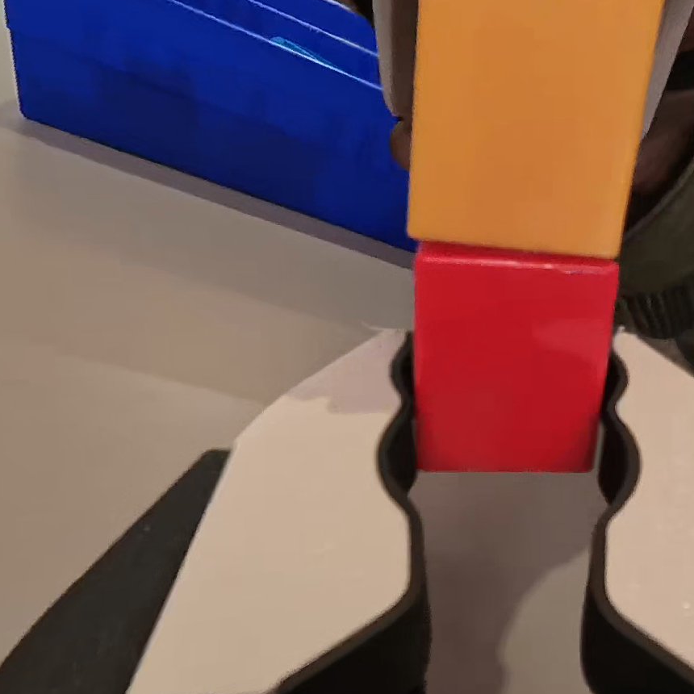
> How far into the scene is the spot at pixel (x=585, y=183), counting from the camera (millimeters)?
About 90 mm.
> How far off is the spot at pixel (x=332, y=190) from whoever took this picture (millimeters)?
About 464 mm.
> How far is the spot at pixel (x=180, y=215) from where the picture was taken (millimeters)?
About 430 mm.
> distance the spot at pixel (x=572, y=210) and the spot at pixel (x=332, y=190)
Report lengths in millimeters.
About 382 mm.
